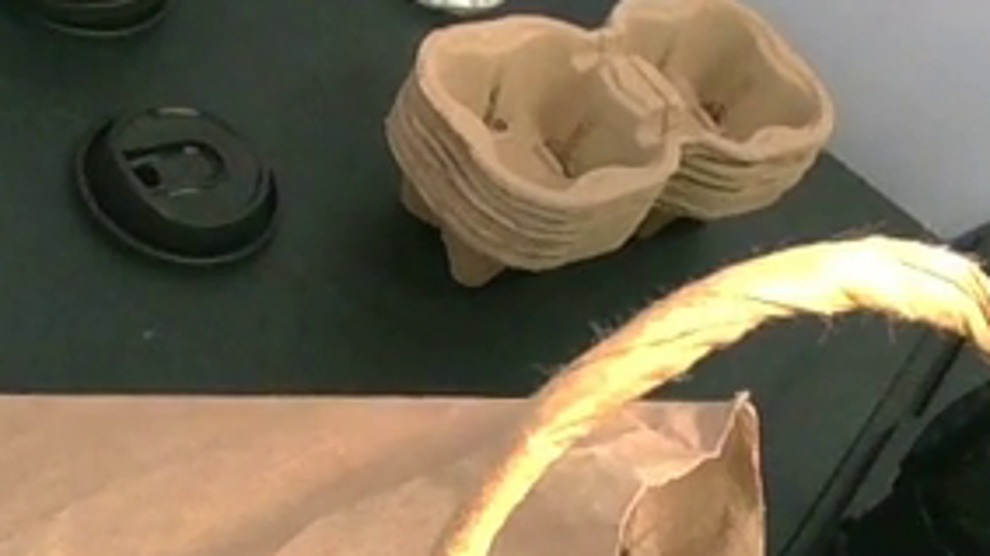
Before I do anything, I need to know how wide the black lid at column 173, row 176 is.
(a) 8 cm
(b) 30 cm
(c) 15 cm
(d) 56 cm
a
